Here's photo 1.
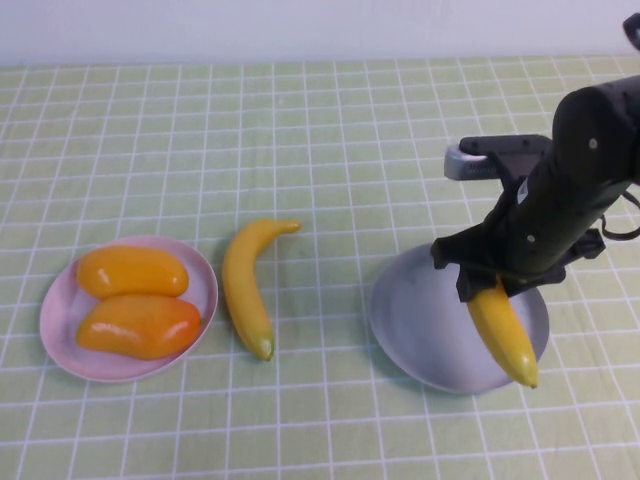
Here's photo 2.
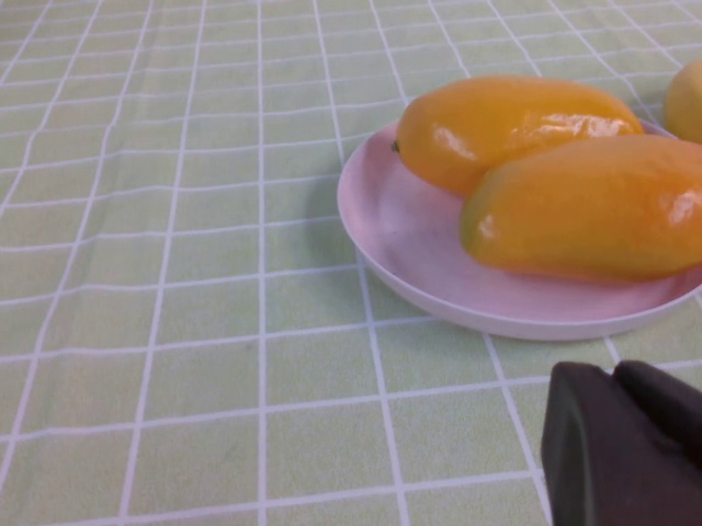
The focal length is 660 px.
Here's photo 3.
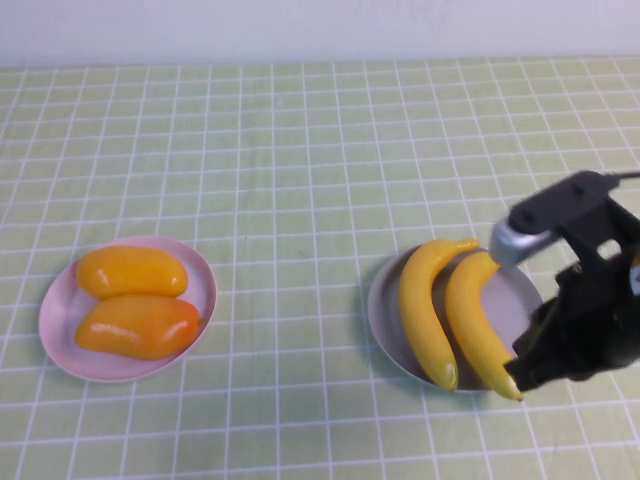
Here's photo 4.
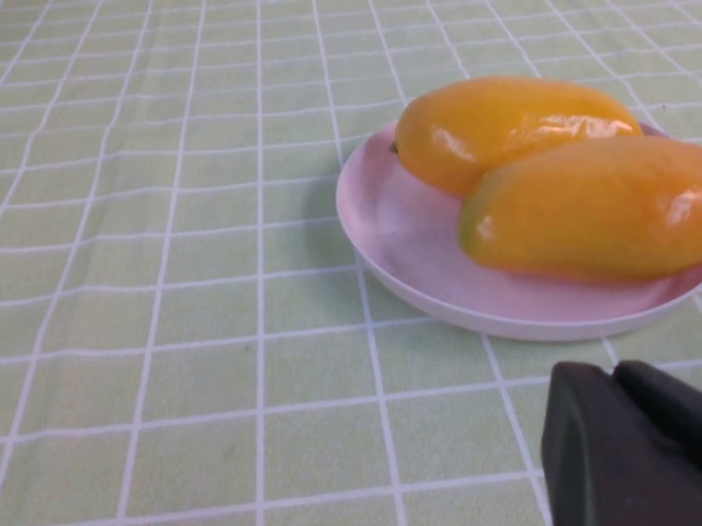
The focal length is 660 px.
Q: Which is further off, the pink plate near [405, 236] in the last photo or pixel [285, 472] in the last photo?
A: the pink plate near [405, 236] in the last photo
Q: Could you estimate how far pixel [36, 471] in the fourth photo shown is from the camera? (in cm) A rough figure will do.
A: about 25 cm
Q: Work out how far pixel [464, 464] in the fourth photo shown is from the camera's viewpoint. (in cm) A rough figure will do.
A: about 24 cm
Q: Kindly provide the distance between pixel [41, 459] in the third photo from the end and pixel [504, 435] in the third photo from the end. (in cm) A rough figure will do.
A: about 17 cm
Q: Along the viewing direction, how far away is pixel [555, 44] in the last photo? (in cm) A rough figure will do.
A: about 50 cm
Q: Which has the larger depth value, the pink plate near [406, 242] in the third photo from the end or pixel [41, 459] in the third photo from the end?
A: the pink plate near [406, 242] in the third photo from the end
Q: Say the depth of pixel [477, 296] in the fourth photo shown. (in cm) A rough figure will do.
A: about 30 cm
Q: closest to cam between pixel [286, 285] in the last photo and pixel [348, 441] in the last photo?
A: pixel [348, 441] in the last photo
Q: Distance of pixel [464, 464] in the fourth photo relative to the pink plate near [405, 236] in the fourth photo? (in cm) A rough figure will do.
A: about 13 cm
